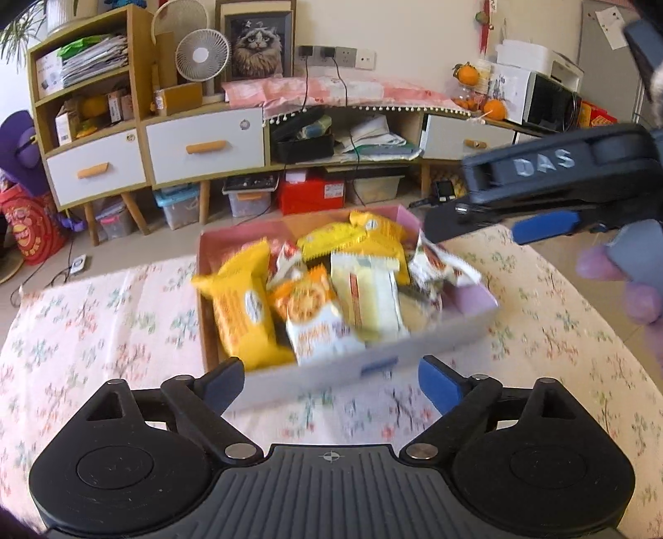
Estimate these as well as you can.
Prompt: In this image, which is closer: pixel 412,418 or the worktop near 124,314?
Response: The closer one is pixel 412,418.

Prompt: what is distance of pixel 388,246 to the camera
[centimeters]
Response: 28.7 centimeters.

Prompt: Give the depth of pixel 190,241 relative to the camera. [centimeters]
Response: The depth is 93.7 centimeters.

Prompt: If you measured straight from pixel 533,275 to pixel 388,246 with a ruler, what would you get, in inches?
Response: Best guess: 9.4 inches.

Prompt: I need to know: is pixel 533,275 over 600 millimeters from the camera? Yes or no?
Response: No

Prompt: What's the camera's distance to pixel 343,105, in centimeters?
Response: Pixel 343,105 sits about 85.3 centimeters away.

